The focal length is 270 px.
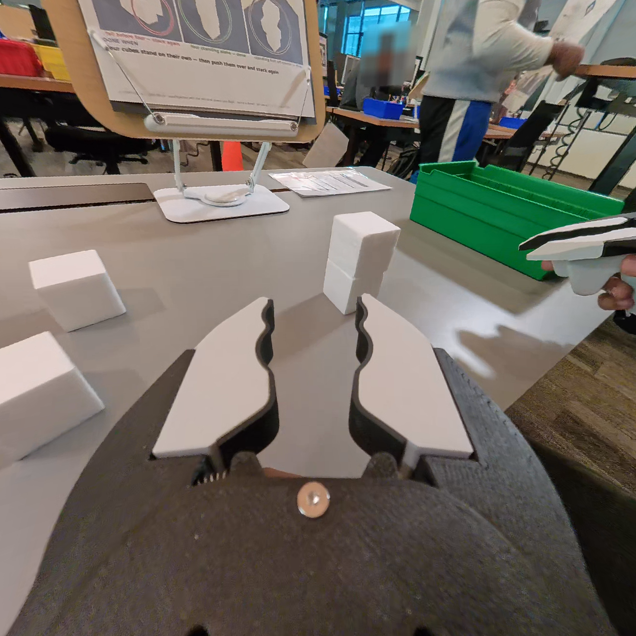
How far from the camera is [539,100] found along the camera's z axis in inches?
185.93

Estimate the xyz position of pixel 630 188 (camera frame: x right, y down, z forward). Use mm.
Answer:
(5506, -2287, 4706)

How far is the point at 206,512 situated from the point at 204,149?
478.2 centimetres

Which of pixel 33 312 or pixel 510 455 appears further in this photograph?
pixel 33 312

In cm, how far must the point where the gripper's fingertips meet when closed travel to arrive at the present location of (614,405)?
167.8

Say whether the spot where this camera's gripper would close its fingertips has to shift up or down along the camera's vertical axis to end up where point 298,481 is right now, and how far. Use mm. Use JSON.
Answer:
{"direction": "down", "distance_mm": 42}

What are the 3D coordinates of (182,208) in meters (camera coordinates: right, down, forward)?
(-0.240, -0.194, 0.472)

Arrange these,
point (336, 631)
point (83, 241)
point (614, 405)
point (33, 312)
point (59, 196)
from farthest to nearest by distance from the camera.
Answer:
point (614, 405)
point (59, 196)
point (83, 241)
point (33, 312)
point (336, 631)

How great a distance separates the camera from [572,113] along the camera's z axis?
140.10 inches

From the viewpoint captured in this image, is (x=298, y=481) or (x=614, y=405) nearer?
(x=298, y=481)

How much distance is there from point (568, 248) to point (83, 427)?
439 millimetres

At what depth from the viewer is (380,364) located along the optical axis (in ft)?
0.28

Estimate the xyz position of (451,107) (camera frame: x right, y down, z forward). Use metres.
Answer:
(0.611, -0.963, 1.223)

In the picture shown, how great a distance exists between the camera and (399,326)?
0.335 ft

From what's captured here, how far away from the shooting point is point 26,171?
1431 mm

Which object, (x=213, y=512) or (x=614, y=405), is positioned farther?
(x=614, y=405)

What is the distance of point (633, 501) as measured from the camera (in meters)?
0.25

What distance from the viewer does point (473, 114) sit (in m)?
1.21

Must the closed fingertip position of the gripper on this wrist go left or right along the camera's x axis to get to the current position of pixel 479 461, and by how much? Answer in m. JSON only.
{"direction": "right", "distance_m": 0.037}

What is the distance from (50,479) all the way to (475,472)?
0.760 feet

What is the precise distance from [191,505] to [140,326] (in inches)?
10.28

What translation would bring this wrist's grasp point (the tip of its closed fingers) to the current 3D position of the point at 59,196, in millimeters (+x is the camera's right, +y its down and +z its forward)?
(-445, -201, 317)

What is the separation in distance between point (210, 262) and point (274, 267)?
0.08 meters

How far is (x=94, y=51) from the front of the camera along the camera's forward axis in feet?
0.99

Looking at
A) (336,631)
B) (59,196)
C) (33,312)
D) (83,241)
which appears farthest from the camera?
(59,196)

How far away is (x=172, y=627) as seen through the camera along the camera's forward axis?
0.121ft

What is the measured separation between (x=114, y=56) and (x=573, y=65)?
1532 mm
